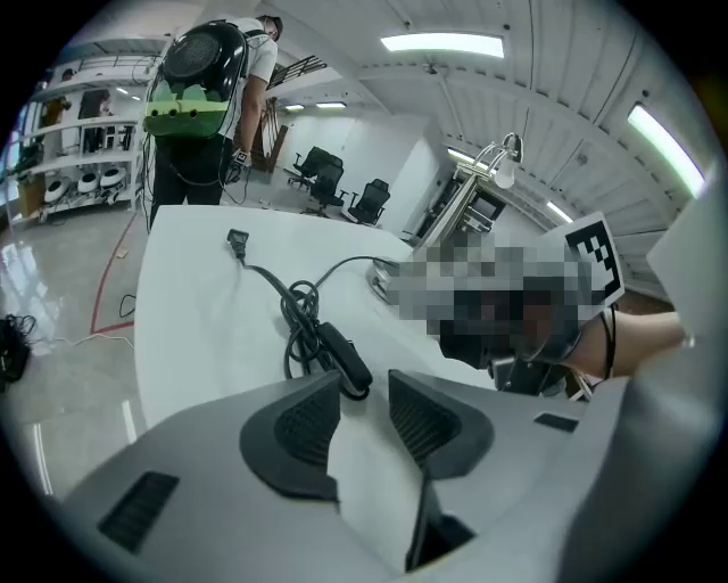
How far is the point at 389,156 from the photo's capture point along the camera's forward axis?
2.967m

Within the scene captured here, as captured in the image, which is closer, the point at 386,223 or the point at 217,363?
the point at 217,363

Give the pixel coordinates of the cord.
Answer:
[297,319]

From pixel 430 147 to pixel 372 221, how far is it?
2.122 meters

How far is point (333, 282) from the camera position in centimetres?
24.9

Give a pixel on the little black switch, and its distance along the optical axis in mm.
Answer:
[342, 358], 126 mm

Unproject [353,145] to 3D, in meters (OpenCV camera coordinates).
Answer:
(-0.276, -3.359, 3.335)

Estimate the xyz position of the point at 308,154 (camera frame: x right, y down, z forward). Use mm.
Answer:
(-1410, -3365, 3552)

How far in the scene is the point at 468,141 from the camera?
258.0cm

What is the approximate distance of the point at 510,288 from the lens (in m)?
0.090

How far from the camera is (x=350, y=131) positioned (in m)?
3.283

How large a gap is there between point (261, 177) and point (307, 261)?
464.5 cm

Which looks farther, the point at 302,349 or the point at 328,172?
the point at 328,172

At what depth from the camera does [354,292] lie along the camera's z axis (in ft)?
0.836

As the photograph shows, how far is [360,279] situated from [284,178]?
5303mm

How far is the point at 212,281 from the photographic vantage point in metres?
0.146

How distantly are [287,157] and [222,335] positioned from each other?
5971mm

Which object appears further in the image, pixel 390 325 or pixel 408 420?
pixel 390 325

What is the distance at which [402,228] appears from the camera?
4.363 meters
